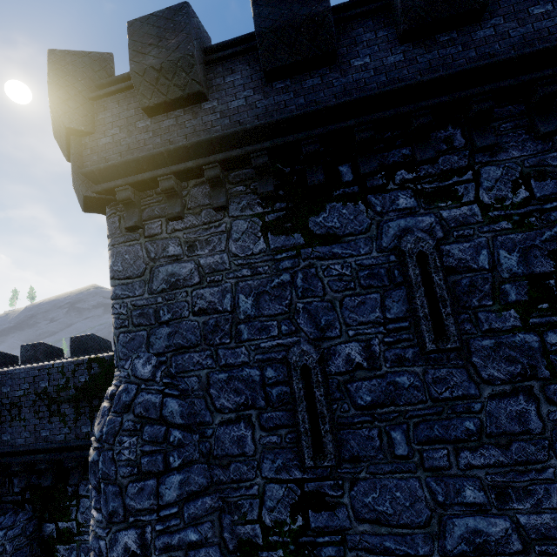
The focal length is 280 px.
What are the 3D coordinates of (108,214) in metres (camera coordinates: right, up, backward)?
(-3.90, 1.47, -6.39)

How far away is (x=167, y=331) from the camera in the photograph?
18.6 feet

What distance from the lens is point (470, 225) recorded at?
4.90 metres

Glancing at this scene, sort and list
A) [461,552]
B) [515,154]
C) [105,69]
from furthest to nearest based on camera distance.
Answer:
[105,69] → [515,154] → [461,552]

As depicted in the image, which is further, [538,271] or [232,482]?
[232,482]

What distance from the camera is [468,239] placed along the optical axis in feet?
16.0

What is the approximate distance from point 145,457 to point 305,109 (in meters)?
6.93

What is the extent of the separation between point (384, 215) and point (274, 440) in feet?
15.1

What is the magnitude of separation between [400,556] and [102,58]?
11.5 m

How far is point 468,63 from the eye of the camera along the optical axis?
4785 millimetres

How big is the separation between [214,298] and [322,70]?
4.83 metres

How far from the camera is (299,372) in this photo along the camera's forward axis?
16.4ft

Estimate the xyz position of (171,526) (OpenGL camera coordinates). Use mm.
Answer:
(-1818, -4203, -4711)

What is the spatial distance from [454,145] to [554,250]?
2.44 metres

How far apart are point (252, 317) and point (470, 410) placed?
3986mm

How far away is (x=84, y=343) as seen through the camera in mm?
13789

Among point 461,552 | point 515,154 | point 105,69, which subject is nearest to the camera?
point 461,552

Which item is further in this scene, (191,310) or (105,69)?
(105,69)

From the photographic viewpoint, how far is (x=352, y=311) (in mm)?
5078

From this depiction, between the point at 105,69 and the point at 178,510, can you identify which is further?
the point at 105,69

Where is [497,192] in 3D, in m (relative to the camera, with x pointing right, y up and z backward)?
(3.85, 1.51, -4.89)

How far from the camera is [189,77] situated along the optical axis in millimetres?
5336

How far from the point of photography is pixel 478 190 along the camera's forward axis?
4.96 meters
